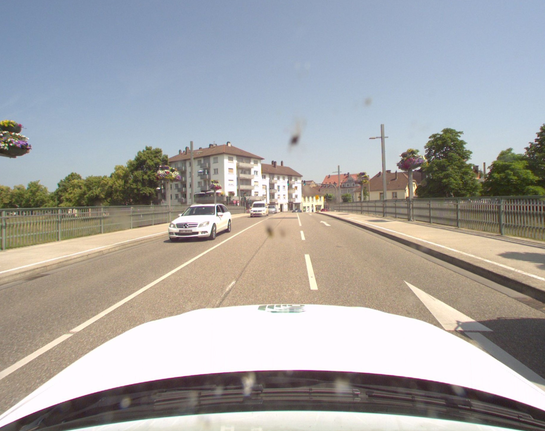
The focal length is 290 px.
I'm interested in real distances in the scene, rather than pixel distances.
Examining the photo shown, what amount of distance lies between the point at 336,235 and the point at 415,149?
8.24 metres

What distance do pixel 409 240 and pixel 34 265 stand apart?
33.8 feet

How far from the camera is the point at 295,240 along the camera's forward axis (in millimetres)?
10603

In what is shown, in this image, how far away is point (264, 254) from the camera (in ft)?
25.8

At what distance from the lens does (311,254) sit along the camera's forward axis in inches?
303

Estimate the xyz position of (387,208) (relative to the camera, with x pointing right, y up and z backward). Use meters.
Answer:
(8.50, 0.54, -20.98)

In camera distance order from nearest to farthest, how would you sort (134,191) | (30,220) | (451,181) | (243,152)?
(30,220), (451,181), (134,191), (243,152)

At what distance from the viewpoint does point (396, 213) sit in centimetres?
1937

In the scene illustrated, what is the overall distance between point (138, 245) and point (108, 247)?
4.96ft

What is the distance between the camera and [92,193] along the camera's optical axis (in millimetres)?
79226

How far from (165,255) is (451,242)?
839cm

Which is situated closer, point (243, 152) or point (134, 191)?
point (134, 191)

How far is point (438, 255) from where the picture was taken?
7260mm

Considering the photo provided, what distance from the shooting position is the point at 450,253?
22.6 feet

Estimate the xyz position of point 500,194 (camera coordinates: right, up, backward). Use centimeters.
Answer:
(3597, 329, -4451)

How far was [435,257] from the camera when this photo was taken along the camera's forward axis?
7.28 m

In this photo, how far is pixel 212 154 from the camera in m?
71.4

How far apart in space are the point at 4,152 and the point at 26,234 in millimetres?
2777

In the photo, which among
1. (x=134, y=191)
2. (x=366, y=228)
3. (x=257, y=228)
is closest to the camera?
(x=366, y=228)

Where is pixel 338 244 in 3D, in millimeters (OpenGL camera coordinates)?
(2160, -916, -9422)

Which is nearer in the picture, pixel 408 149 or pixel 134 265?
pixel 134 265

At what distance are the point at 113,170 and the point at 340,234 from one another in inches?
3216

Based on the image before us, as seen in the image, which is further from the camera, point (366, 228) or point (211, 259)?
point (366, 228)
